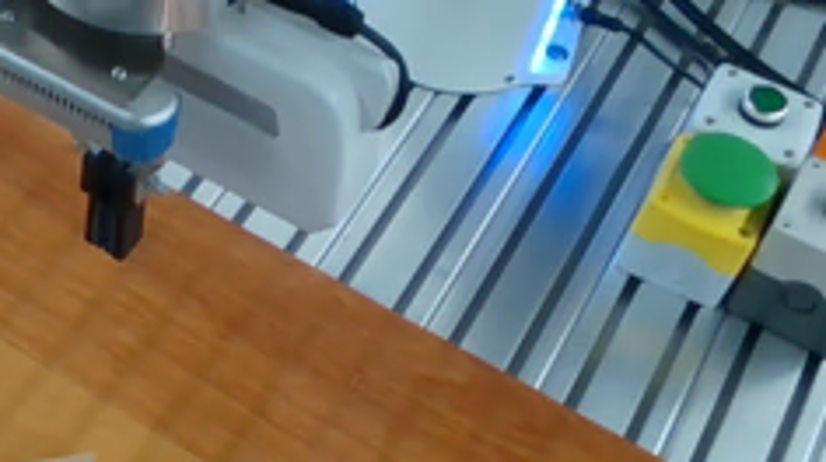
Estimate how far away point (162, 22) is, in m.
0.52
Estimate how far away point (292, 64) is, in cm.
53.7
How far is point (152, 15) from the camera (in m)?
0.52
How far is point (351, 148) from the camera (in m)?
0.55
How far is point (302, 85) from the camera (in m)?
0.53
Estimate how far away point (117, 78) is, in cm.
57.9
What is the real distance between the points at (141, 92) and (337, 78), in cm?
7.9
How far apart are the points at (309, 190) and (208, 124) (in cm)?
4.4
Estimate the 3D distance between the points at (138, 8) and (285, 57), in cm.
5.5
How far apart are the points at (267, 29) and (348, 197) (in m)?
0.07
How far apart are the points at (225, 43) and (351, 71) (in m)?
0.04
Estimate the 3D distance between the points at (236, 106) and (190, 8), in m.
0.05
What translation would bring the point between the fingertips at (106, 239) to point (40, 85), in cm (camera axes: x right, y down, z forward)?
-2.0, -5.6, -8.0
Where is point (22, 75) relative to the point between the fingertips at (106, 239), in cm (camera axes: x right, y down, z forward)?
-2.7, -6.1, -7.8
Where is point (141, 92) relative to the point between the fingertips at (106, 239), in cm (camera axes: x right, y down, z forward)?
2.0, -5.0, -10.9
